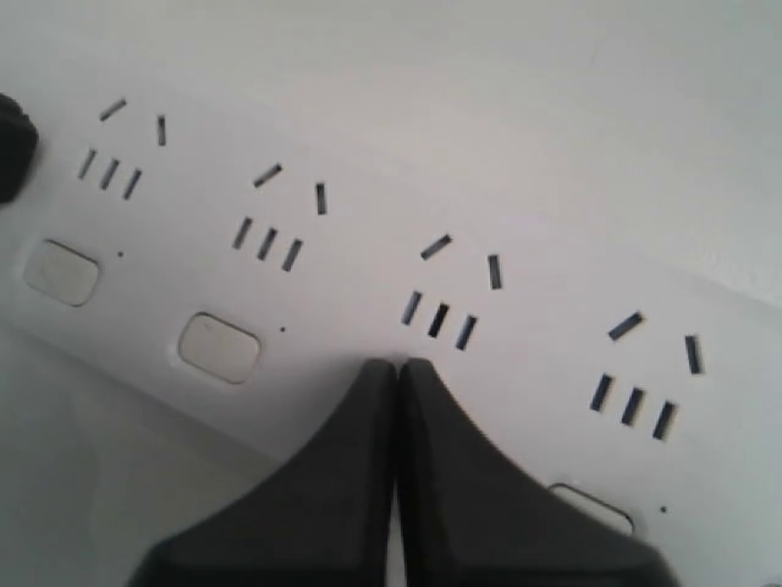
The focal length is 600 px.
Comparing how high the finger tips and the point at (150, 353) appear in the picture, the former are lower.
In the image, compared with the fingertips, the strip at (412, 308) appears higher.
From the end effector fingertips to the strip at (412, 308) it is 26 mm.
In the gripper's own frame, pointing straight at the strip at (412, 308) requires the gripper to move up.
